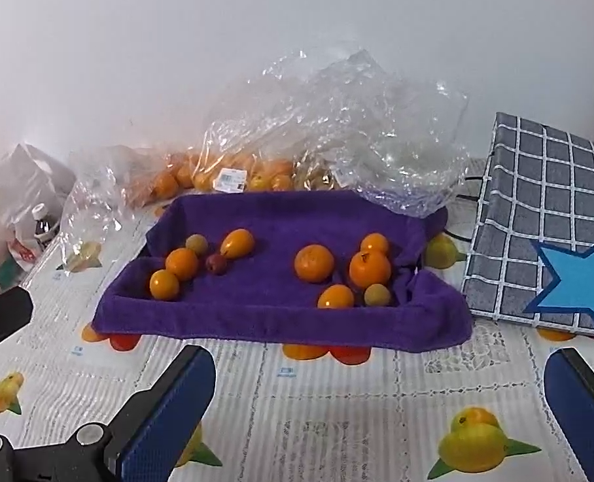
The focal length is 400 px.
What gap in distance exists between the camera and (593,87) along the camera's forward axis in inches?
20.12

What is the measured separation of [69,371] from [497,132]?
1.987 feet

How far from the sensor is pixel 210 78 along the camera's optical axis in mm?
634

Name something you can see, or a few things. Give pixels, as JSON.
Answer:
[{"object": "purple towel", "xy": [275, 307]}]

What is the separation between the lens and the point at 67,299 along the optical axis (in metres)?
0.473

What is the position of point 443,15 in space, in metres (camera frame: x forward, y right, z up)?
(0.510, 0.206, 0.344)

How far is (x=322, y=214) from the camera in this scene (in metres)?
0.516

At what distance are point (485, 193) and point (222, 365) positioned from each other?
366 millimetres

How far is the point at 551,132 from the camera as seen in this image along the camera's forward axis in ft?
1.529

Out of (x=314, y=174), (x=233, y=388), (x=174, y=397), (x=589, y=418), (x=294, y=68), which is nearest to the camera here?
(x=589, y=418)

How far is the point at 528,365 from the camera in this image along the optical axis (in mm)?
297

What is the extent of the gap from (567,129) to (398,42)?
0.337 meters

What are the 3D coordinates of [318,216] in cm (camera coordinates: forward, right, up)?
(51.7, 2.7, 3.1)

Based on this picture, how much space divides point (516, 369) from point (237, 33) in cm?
60.2

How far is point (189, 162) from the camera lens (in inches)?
25.79

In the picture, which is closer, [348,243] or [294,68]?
[348,243]

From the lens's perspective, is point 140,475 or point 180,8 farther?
point 180,8

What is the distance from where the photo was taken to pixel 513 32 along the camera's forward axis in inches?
19.62
